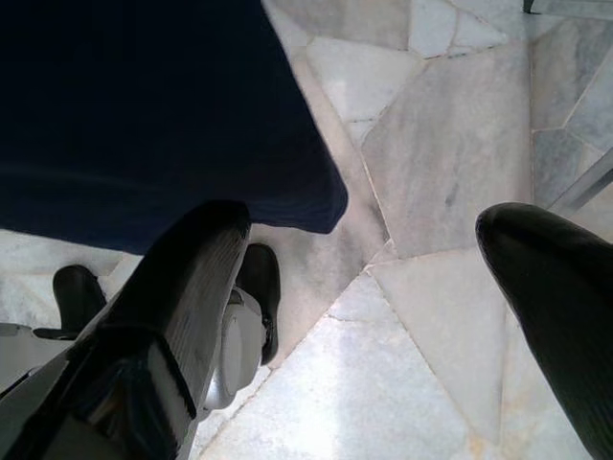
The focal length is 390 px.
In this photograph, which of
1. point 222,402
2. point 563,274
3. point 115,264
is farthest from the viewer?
point 115,264

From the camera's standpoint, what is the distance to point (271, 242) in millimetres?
610

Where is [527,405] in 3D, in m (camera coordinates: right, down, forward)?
(0.361, 0.298, 0.626)

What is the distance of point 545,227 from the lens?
8.0 cm

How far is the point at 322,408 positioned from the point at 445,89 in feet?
1.816

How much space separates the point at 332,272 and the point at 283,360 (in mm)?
162

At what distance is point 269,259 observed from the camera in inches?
23.77

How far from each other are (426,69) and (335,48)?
150 millimetres

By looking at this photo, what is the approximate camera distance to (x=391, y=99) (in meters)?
0.615

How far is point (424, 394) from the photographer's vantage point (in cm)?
62.4

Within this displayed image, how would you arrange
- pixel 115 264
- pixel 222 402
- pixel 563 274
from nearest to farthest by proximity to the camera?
pixel 563 274 → pixel 222 402 → pixel 115 264

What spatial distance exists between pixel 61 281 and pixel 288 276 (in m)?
0.343

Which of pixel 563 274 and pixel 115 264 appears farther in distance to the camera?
pixel 115 264

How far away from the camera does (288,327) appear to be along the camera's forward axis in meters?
0.615

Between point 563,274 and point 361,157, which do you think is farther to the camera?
point 361,157

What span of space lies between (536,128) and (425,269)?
29.4 cm

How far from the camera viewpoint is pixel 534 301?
81 mm

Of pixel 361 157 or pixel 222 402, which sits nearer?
pixel 222 402

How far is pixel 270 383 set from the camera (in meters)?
0.616

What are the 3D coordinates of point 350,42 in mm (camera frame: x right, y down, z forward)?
(68, -287, 609)

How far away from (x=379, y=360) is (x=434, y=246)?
0.204 metres

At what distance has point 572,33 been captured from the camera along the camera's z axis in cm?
62.8

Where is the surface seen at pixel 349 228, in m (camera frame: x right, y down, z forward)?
(0.067, 0.007, 0.615)
